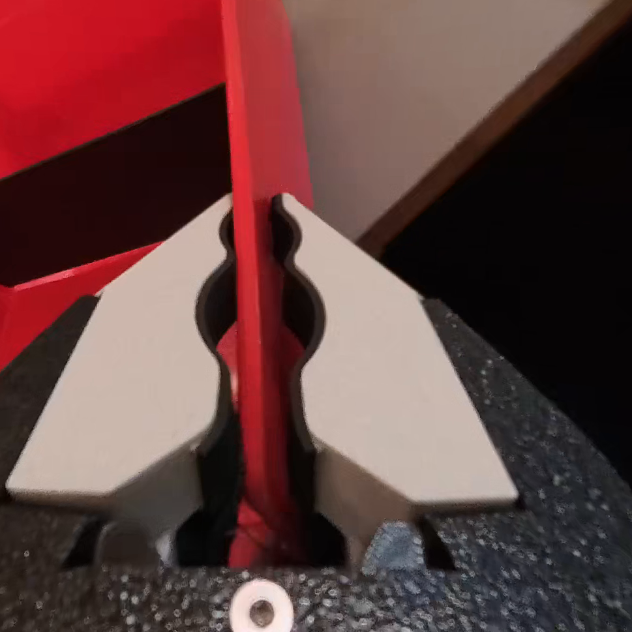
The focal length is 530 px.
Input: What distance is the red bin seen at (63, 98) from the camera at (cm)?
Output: 30.4 centimetres
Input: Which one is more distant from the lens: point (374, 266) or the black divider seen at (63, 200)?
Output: the black divider seen at (63, 200)
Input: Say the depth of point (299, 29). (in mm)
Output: 285 millimetres
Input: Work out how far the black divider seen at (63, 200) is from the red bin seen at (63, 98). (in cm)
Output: 14.1 centimetres
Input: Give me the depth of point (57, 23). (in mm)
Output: 266 millimetres
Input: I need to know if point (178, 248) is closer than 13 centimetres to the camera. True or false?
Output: true
